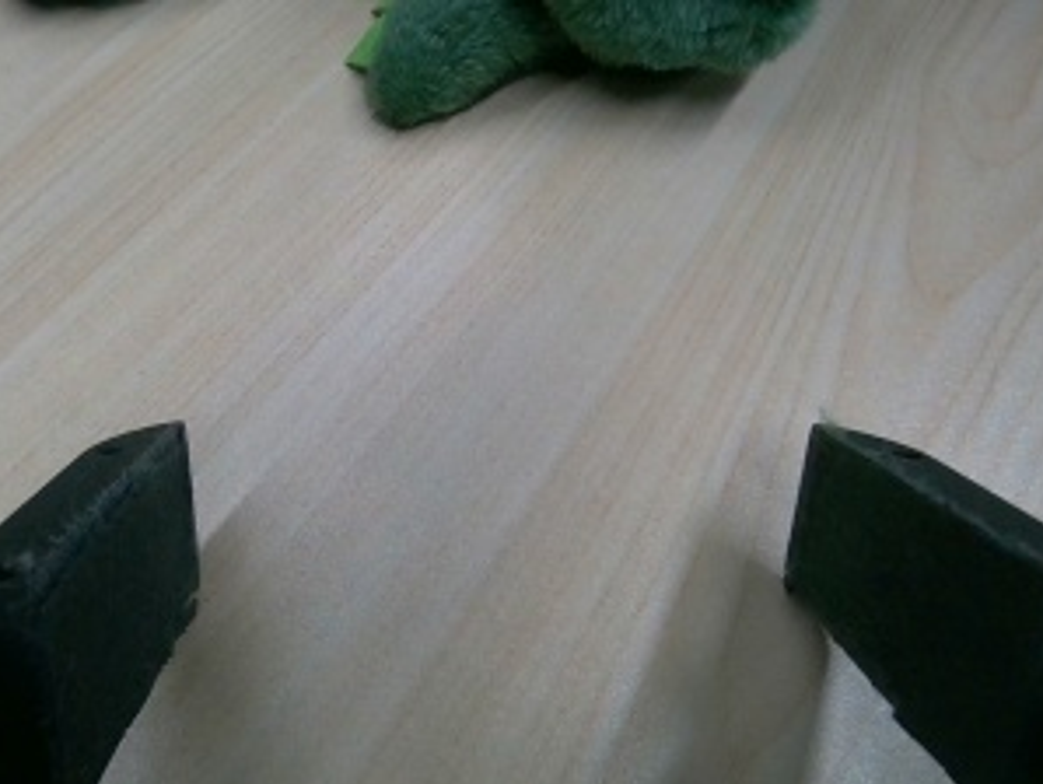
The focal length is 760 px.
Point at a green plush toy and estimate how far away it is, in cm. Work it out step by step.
Pixel: (446, 50)
Edges: (351, 64), (754, 64)
Apparent size = 754 - 351 = 403 px
Physical size ~ 7.5 cm
Depth = focal length * physical size / apparent size = 760 * 7.5 / 403 = 14.1 cm
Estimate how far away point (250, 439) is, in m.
0.114
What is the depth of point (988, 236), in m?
0.132
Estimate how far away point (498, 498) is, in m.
0.109
